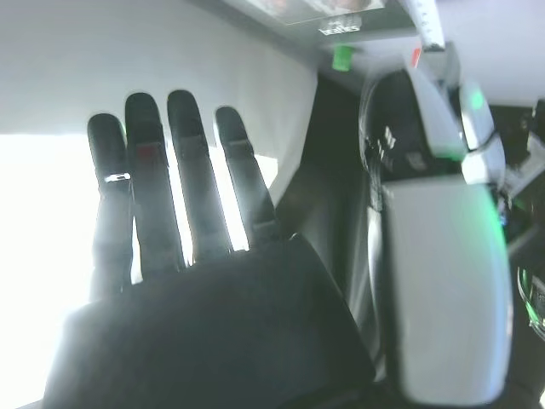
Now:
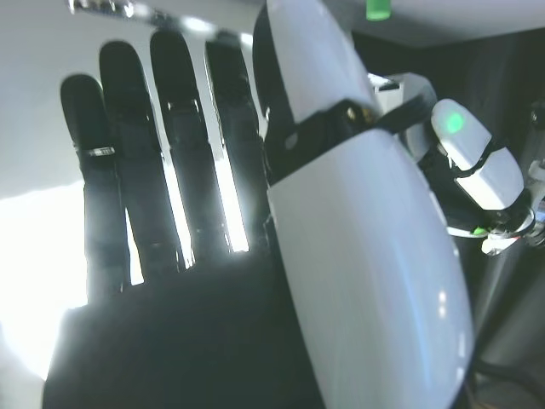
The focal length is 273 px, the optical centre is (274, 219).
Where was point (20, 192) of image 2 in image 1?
[33, 131]
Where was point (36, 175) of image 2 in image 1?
[51, 120]
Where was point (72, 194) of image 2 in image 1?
[79, 144]
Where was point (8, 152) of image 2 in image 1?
[33, 93]
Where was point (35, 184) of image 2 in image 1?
[48, 127]
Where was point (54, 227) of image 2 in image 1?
[55, 169]
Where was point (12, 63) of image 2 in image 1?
[57, 18]
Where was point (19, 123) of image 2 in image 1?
[48, 71]
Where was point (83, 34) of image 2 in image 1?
[122, 12]
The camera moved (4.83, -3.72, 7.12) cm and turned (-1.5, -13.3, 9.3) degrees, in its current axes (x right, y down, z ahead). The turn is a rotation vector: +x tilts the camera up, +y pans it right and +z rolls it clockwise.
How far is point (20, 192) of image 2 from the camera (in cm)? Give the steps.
In image 1: (33, 131)
Lens distortion: too large to triangulate
Depth by eye ≈ 24.7 cm
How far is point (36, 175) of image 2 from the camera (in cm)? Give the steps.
In image 1: (51, 120)
Lens distortion: too large to triangulate
Depth by eye ≈ 25.1 cm
